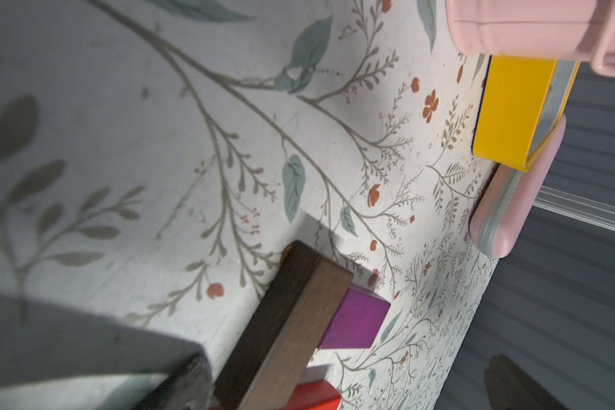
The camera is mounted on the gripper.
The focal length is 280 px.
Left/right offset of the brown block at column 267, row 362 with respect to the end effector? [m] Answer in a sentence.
The horizontal offset in the image from the tool tip to the brown block at column 267, row 362 is 0.029 meters left.
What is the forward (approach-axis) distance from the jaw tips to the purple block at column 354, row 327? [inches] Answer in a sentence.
For the fingertips to be even with the purple block at column 354, row 327, the arm must advance 1.7 inches.
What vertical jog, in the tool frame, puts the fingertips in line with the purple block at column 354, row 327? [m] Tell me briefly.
You'd move 0.029 meters down.
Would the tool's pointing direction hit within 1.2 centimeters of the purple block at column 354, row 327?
no
